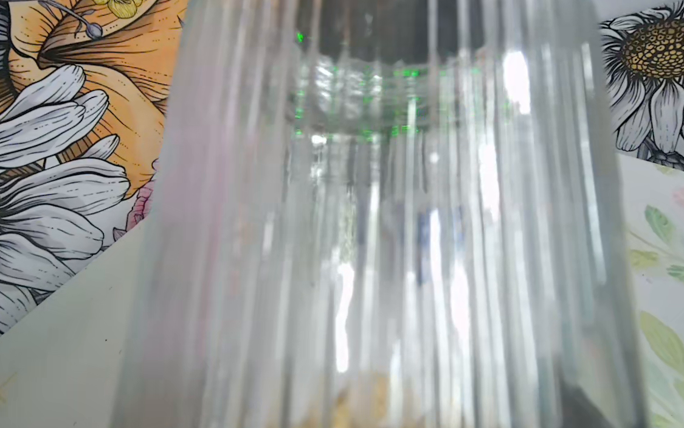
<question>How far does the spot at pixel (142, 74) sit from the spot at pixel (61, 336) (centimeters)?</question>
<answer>26.4 centimeters.</answer>
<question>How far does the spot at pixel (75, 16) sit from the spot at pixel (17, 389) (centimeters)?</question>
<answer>32.1 centimeters.</answer>
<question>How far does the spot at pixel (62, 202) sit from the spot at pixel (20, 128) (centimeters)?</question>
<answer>8.6 centimeters.</answer>
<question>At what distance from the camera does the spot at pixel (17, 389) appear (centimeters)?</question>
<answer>42.1 centimeters.</answer>
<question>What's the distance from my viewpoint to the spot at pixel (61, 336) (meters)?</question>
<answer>0.451 meters.</answer>
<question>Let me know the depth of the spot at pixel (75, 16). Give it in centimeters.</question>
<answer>40.2 centimeters.</answer>
